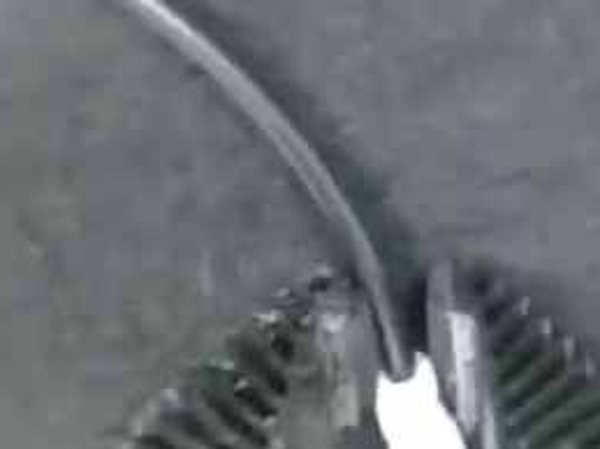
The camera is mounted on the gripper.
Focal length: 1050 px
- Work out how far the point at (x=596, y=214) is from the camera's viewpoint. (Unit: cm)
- Somewhere near 11.5cm.
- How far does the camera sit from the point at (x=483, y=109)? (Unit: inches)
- About 4.3in from the camera.
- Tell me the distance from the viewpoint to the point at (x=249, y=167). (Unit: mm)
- 114mm, roughly.
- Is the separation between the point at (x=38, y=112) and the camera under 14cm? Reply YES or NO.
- YES
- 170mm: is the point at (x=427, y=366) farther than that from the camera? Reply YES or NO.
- NO
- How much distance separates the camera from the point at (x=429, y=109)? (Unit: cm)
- Its depth is about 11.0cm.
